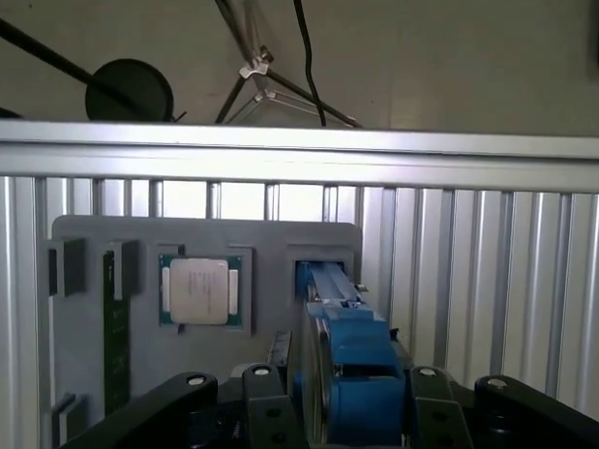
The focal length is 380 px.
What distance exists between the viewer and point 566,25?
40.90 inches

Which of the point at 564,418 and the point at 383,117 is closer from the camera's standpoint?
the point at 564,418

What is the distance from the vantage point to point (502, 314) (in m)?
0.258

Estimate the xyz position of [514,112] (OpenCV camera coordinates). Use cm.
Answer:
(60.9, -31.7, 105.6)

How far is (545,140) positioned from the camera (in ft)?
0.821

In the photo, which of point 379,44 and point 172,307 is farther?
point 379,44

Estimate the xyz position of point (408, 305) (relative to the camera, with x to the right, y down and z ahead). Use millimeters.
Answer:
(75, 56, 259)

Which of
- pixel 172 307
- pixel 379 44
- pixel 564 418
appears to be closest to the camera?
pixel 564 418

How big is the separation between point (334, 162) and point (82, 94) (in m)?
1.086

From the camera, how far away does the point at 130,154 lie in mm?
259

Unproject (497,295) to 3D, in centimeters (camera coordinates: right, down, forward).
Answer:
(13.7, 4.9, 25.8)

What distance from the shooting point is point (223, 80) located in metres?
1.061

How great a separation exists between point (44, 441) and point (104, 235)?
157 millimetres

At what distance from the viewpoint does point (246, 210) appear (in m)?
0.257

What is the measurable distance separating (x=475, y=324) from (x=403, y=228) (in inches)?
3.30

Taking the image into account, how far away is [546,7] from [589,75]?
0.228m

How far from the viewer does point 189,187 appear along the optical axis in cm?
25.7

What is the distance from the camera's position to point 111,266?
23.1 centimetres

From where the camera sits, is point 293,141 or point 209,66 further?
point 209,66

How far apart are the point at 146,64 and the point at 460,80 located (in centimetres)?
87.5

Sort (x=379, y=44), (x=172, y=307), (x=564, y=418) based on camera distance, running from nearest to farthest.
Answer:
1. (x=564, y=418)
2. (x=172, y=307)
3. (x=379, y=44)

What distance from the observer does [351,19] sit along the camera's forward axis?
3.420 ft

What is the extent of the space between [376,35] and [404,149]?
0.937 m
